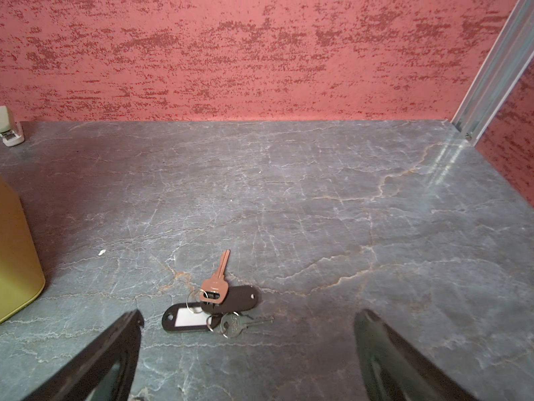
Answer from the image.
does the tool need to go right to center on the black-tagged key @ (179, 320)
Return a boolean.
false
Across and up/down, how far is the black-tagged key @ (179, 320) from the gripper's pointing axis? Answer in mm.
54 left, 80 down
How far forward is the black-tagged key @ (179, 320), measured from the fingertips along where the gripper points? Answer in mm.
59
